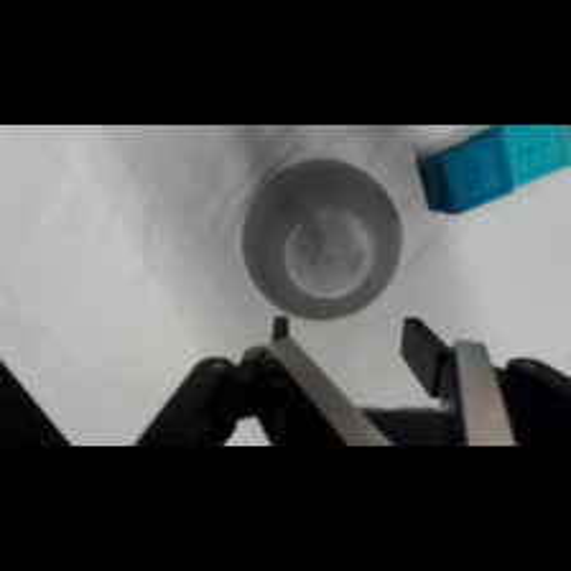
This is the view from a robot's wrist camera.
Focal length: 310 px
For a 10 cm opening, is the grey bowl narrow enough?
No.
What's the z-distance of the grey bowl from the camera (centimetres)? Number only.
28.3
